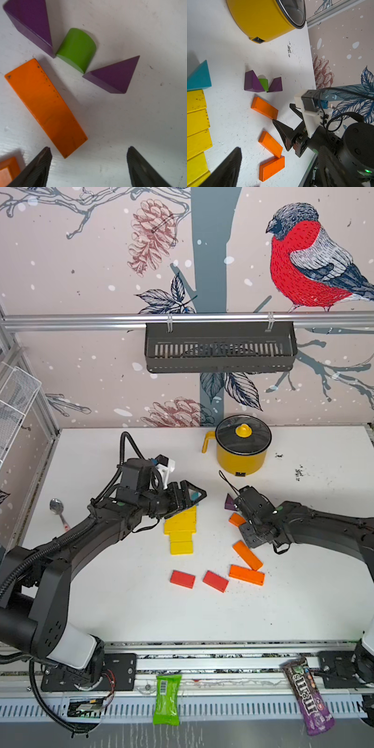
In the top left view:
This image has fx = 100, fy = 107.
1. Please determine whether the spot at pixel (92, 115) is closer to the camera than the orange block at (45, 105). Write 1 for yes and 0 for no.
0
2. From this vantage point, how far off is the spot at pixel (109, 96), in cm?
13.1
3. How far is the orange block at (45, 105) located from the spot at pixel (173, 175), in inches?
8.4
